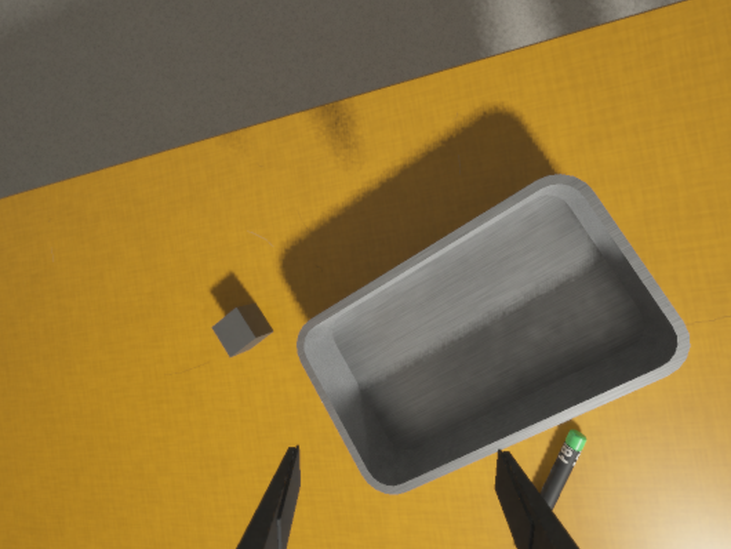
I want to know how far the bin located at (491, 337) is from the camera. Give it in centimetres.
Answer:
~30.1 centimetres
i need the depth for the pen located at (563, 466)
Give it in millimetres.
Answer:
~286 millimetres
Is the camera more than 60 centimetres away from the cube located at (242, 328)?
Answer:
no
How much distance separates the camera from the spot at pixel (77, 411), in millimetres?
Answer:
~421 millimetres
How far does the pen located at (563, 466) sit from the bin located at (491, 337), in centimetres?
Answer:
~9.2 centimetres
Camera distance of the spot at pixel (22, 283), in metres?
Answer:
~0.434 metres
